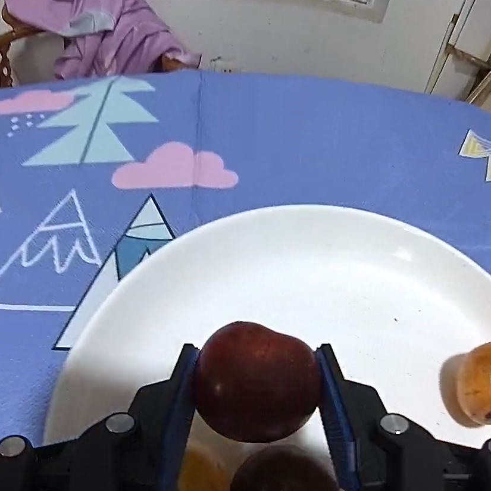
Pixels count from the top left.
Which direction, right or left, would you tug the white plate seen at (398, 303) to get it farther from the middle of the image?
right
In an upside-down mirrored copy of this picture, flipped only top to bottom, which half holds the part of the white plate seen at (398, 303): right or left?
right
